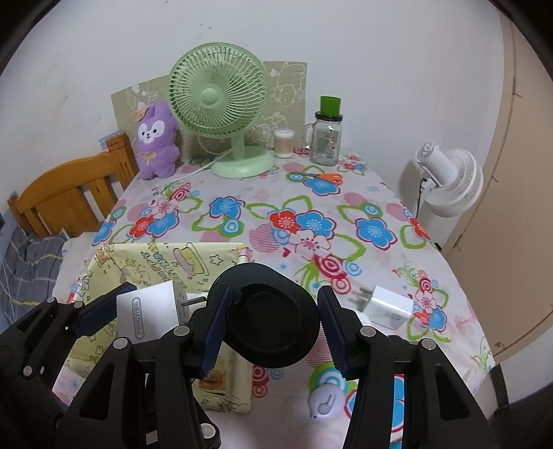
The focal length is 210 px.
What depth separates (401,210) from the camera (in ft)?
1.323

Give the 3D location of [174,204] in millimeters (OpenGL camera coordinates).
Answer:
(-220, 70, -429)

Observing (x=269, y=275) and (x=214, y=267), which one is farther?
(x=214, y=267)

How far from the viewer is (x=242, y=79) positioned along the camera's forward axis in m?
0.308

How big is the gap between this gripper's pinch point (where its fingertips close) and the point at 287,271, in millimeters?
172

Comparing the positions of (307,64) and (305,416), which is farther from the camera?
(307,64)

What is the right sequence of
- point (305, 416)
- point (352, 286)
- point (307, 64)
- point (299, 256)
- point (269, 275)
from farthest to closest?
point (307, 64) > point (299, 256) > point (352, 286) > point (305, 416) > point (269, 275)

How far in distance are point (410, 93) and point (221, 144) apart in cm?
68.3

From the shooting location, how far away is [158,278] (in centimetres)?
23.5

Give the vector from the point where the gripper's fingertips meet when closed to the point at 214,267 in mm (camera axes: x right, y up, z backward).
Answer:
(-66, 3, -93)

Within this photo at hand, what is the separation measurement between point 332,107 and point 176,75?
1.186 feet

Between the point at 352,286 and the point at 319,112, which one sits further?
the point at 319,112

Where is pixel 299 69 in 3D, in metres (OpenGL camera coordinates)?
(0.070, 0.475, -0.463)

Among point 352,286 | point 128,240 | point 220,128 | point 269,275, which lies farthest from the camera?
point 220,128

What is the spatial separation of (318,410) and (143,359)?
0.616 ft

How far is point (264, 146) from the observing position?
628 millimetres

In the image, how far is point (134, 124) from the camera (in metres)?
0.487

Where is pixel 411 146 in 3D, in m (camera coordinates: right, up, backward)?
(0.541, 0.357, -0.657)

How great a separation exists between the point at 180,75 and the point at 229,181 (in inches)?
10.85

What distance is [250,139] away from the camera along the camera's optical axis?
0.604 meters

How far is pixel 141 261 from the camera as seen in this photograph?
0.216 metres

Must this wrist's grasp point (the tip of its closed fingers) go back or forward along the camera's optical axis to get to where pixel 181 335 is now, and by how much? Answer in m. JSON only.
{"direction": "back", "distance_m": 0.057}

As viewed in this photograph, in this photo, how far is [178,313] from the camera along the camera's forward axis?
0.349 feet

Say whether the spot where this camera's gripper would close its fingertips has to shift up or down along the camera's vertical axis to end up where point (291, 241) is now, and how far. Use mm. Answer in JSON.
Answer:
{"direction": "up", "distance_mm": 29}

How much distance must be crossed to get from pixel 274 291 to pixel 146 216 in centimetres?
40.7

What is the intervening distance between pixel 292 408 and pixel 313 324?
0.488 ft

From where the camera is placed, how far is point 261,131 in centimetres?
59.2
